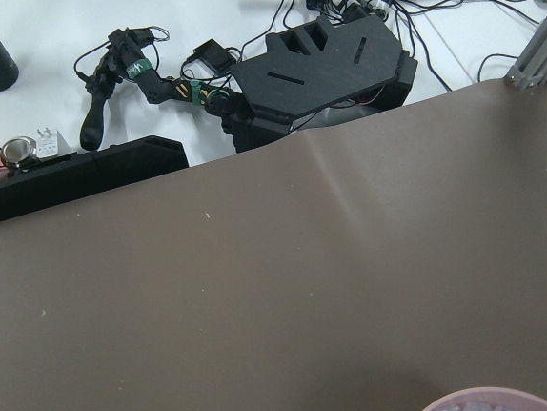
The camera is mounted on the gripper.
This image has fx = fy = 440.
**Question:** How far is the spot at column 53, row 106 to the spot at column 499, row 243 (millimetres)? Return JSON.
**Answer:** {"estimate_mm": 716}

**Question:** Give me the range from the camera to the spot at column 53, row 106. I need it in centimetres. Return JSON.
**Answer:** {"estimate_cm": 75.4}

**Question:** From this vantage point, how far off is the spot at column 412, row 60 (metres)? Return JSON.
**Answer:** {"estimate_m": 0.666}

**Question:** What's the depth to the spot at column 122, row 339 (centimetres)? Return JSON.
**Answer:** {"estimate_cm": 48.2}

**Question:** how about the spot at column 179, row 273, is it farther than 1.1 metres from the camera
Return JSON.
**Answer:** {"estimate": false}

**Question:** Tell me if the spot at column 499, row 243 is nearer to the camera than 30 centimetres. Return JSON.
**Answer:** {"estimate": false}

